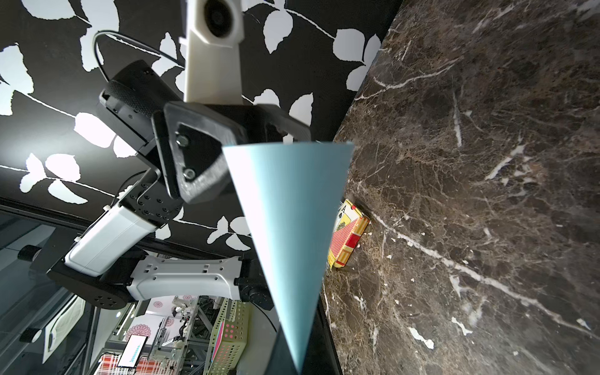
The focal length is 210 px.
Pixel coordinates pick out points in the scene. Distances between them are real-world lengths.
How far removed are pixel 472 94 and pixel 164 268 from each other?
53.7 centimetres

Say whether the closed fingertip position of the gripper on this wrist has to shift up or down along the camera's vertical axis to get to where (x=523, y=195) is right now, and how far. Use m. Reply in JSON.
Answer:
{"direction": "up", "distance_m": 0.049}

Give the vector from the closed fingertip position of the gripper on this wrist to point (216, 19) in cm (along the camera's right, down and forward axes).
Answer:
(-5.5, -16.0, 4.7)

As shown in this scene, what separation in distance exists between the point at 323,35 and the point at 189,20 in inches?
20.28

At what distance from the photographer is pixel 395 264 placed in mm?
283

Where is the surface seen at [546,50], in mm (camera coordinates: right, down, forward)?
(245, -131, 206)

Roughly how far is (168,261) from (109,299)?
0.10 m

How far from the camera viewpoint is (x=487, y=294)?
188 mm

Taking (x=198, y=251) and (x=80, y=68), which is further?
(x=198, y=251)

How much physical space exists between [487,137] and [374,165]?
0.18 metres

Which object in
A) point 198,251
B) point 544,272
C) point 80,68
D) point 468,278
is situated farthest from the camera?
point 198,251

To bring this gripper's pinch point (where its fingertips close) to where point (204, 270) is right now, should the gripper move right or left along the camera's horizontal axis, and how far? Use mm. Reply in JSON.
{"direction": "left", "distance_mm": 175}

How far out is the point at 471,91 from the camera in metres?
0.26

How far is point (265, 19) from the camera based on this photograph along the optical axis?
0.52m

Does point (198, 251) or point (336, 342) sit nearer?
point (336, 342)

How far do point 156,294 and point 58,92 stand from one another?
0.53 m

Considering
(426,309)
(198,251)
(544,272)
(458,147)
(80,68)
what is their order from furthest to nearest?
(198,251) > (80,68) > (458,147) > (426,309) > (544,272)

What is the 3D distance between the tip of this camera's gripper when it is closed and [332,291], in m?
0.32

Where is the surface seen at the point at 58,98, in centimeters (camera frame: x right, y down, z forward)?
(-58.8, -21.7, 51.7)

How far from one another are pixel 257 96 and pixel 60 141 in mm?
529

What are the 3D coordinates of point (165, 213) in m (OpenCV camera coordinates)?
(-0.165, 0.024, 0.263)

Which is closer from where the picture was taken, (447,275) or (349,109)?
(447,275)

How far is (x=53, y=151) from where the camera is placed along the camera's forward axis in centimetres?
56.2

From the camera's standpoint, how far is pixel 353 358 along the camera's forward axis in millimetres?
296

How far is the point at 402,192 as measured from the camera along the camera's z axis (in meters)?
0.31

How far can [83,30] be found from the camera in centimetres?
47.3

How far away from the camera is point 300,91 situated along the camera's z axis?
0.59m
